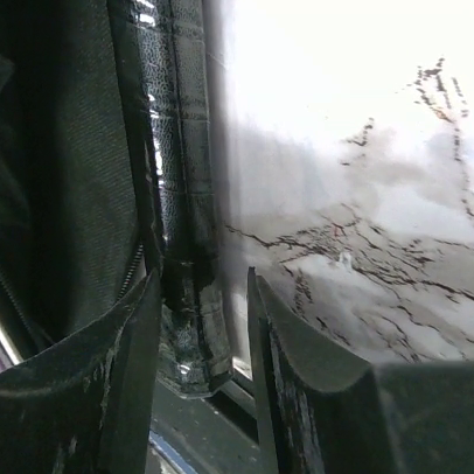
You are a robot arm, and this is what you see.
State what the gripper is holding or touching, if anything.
The end of a long, glossy black wrapped object is between or just beyond the gripper's fingers, though it isn't clear whether they are touching it.

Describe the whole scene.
Two dark gripper fingers reach in from the bottom of the view. A long, shiny black object with a wrapped look runs down from the top towards them, with dark fabric and a zip on its left. A white marbled surface with dark veins fills the right side.

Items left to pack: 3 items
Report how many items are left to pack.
There are 3 items left to pack.

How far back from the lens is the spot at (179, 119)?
12.9 centimeters.

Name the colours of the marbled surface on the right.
The marbled surface is white and pale grey with dark brownish veins.

